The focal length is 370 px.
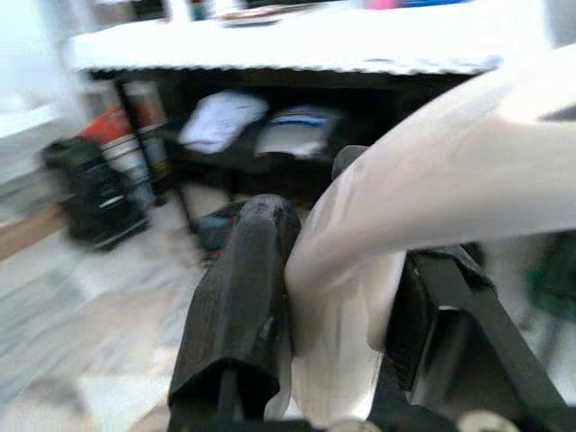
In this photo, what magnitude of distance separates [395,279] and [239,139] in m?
0.96

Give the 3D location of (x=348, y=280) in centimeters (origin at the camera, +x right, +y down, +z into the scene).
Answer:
(1.1, 1.2, 6.4)

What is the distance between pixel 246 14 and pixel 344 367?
3.067 feet

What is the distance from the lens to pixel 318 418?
89 mm

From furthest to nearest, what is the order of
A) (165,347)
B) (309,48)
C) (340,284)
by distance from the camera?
(165,347) → (309,48) → (340,284)

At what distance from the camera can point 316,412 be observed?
0.289 ft

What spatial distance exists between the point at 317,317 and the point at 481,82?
2.15 inches

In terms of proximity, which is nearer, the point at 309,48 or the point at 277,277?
the point at 277,277

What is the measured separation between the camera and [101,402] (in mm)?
872

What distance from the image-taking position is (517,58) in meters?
0.62

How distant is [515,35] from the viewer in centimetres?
61.8

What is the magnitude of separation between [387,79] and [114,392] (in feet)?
3.17

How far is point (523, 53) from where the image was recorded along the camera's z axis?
614 mm

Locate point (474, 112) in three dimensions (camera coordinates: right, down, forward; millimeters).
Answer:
(33, -17, 64)

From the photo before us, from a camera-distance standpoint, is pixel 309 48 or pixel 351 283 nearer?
pixel 351 283

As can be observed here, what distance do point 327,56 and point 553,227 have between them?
32.17 inches

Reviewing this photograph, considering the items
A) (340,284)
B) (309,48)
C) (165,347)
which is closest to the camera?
(340,284)

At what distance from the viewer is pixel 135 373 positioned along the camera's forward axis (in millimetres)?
922

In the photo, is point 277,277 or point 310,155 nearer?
point 277,277

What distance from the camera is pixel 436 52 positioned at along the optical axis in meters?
0.69

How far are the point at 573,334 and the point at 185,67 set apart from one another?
1.20 m

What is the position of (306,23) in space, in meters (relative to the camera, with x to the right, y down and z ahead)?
(0.042, -0.413, 0.799)

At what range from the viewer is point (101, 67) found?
121.0cm
